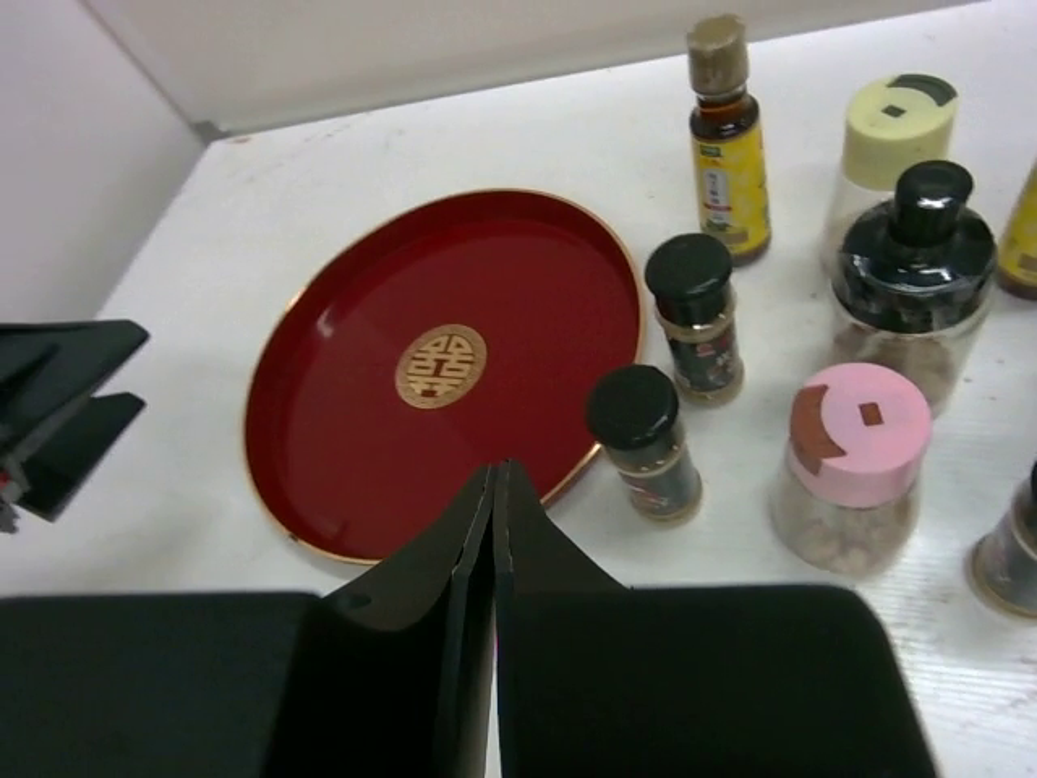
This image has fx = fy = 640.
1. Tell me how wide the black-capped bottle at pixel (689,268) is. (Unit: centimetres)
3.4
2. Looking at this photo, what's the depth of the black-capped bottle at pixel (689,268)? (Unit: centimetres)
29.7
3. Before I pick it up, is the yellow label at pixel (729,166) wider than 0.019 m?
yep
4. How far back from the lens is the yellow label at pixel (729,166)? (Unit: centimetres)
34.9
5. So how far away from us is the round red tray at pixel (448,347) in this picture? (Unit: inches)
18.2
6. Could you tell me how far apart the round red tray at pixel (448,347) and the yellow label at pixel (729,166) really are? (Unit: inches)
8.8
